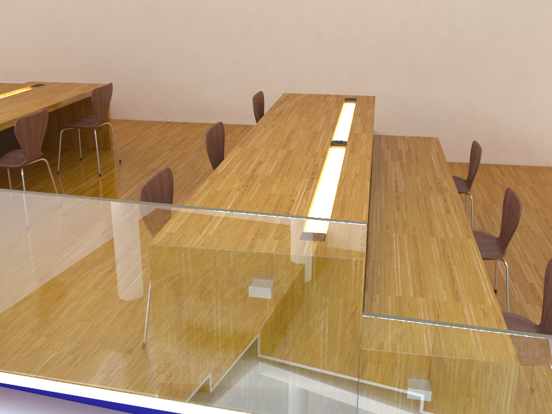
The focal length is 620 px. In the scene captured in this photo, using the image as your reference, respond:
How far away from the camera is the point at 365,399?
6.98 ft

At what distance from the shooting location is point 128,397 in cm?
237

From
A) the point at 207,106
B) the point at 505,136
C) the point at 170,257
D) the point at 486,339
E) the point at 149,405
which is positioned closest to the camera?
the point at 486,339

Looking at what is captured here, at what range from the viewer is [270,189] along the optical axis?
275cm

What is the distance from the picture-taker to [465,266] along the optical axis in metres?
2.74

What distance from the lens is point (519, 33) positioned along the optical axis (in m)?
5.99

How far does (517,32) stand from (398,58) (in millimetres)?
1165

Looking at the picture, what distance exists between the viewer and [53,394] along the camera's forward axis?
2.73 meters

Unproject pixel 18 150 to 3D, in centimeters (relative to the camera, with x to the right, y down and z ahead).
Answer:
(-173, -38, 414)

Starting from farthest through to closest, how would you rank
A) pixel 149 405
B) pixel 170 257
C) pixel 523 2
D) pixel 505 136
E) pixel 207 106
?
pixel 207 106 → pixel 505 136 → pixel 523 2 → pixel 149 405 → pixel 170 257

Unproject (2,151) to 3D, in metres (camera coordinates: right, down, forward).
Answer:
(-2.33, -0.47, 5.26)

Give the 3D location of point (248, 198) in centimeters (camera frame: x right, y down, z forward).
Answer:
(-12, -4, 264)

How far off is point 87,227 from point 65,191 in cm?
259

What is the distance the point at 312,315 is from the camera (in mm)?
2067

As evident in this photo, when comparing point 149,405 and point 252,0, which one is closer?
point 149,405

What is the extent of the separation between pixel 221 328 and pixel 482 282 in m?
1.14

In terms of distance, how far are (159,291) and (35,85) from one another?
3935mm

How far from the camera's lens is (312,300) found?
6.72 feet

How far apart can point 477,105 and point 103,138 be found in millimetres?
3727

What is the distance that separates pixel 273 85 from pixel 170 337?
184 inches

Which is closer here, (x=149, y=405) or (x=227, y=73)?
(x=149, y=405)

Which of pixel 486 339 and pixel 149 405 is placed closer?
pixel 486 339

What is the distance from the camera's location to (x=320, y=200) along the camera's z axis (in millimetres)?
2681
